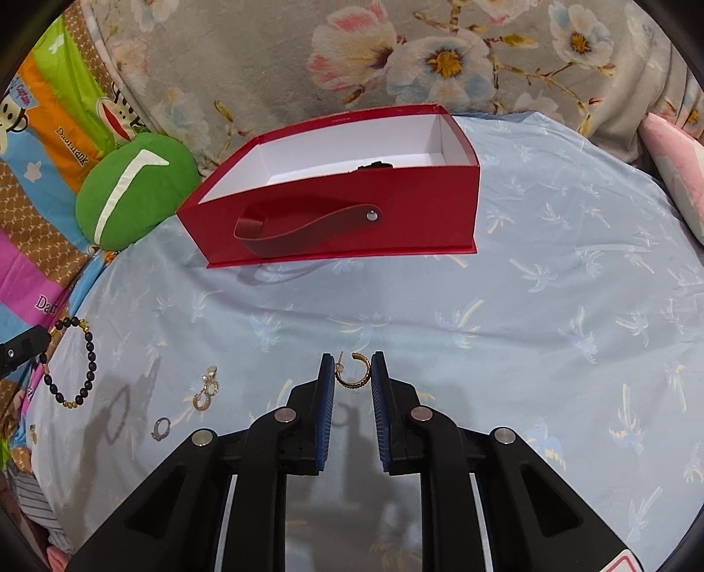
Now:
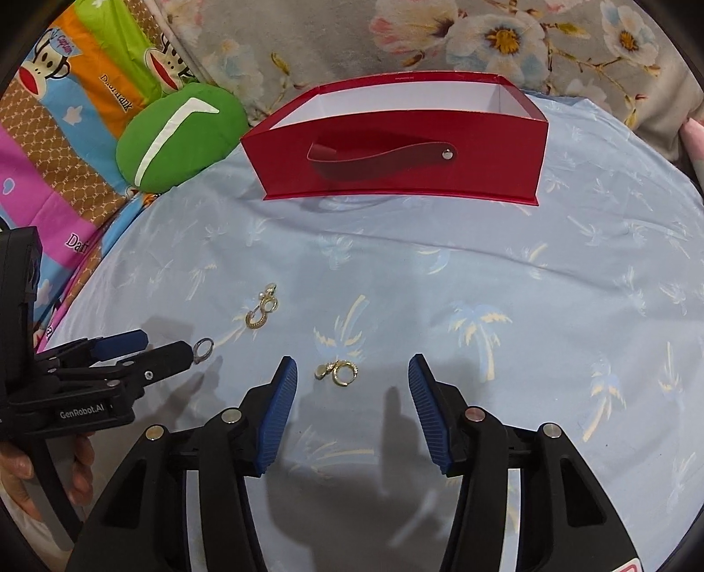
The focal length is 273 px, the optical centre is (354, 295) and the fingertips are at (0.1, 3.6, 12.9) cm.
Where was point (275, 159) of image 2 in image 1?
[210, 231]
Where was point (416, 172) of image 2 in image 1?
[345, 235]
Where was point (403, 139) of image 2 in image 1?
[329, 202]
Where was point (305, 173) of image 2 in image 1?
[238, 245]
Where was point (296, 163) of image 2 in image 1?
[229, 235]
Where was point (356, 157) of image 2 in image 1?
[280, 232]
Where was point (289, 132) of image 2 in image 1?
[217, 205]
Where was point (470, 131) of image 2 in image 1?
[395, 188]
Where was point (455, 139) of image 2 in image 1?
[380, 198]
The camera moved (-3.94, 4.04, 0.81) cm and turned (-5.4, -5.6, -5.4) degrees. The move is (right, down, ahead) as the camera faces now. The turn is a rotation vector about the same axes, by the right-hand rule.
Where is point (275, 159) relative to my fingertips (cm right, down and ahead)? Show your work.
Same point in image 1: (210, 231)
Lens distortion: too large to triangulate
Depth ~ 27.7 cm
Right of the camera ~ -9.0 cm
Down from the camera ~ -15.7 cm
From the fingertips = (right, down, depth) - fingertips = (-9.0, -15.7, 27.7) - (0.1, 3.6, 12.9) = (-9.1, -19.3, 14.8) cm
Is that point where the fingertips would close? no
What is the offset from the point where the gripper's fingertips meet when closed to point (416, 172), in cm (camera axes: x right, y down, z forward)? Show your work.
Same point in image 1: (345, 235)
Lens distortion: too large to triangulate
Depth ~ 24.7 cm
Right of the camera ~ 6.3 cm
Down from the camera ~ -12.3 cm
From the fingertips = (right, down, depth) - fingertips = (6.3, -12.3, 24.7) - (0.1, 3.6, 12.9) = (6.2, -15.9, 11.8) cm
Is that point where the fingertips would close? no
